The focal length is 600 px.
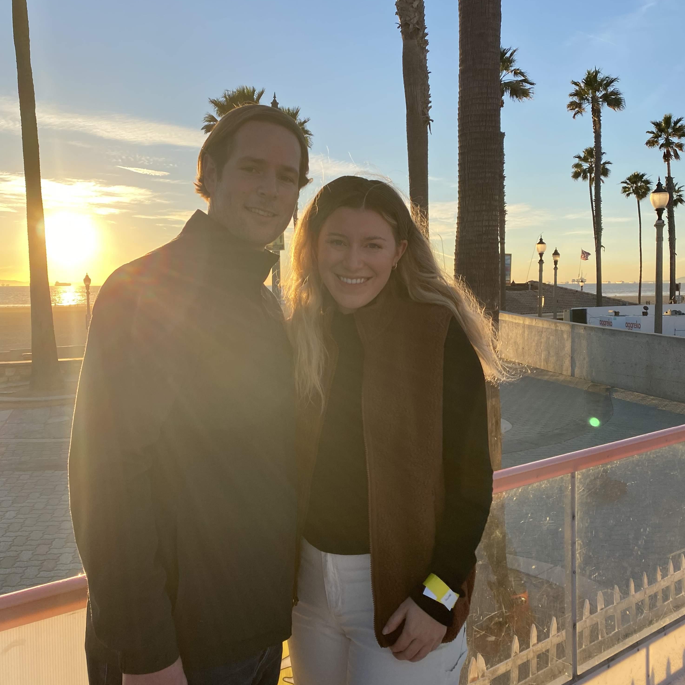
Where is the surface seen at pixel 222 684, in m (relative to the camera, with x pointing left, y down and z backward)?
(0.29, 0.83, -1.46)

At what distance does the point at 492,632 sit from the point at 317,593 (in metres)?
1.14

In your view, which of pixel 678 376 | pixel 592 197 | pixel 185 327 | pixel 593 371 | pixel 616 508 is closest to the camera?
pixel 185 327

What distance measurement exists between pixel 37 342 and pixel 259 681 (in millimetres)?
16511

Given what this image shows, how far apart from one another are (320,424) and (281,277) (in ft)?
2.32

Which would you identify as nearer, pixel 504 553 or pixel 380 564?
pixel 380 564

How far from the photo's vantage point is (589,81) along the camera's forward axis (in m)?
35.0

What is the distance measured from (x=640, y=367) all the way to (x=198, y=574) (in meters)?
15.3

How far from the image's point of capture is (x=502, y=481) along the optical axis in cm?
247

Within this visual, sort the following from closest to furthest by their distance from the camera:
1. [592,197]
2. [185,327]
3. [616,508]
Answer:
[185,327] < [616,508] < [592,197]

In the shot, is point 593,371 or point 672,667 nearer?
point 672,667

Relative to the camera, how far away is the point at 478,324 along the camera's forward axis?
186cm

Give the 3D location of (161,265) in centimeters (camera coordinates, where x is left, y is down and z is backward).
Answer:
(43, -18, -143)

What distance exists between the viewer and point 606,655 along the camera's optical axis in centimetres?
301

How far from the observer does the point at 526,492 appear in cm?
261

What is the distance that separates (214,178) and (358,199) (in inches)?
17.0

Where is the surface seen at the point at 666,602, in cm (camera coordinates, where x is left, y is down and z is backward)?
(-178, 143, -330)

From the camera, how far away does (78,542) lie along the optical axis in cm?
125

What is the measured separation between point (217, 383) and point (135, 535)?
38 centimetres

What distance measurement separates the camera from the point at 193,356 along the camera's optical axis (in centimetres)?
142

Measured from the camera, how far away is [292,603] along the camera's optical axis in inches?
66.4

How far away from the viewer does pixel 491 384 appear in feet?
17.1
